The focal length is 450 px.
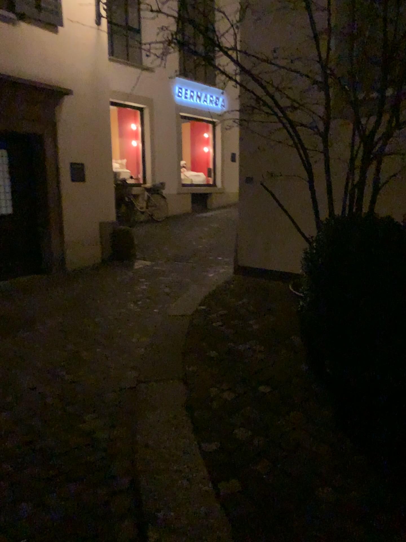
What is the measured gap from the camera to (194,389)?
2613mm

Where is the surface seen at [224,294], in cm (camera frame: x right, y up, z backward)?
(23, -30, -462)

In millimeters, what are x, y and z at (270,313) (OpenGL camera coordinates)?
(607, -427, -3947)

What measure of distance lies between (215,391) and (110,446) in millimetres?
657

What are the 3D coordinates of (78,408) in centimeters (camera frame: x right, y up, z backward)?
(-73, -84, -262)

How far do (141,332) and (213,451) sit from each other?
1.89 metres

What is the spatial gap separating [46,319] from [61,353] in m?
0.95

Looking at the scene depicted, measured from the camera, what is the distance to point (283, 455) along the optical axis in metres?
1.97

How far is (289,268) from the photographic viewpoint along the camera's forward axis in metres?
4.96

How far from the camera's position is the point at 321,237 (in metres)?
2.00

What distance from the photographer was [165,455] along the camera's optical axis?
202cm

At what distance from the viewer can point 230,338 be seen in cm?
337

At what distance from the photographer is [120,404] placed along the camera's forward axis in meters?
2.56

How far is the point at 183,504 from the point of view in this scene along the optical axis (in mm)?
1697

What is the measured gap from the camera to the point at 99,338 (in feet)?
12.2
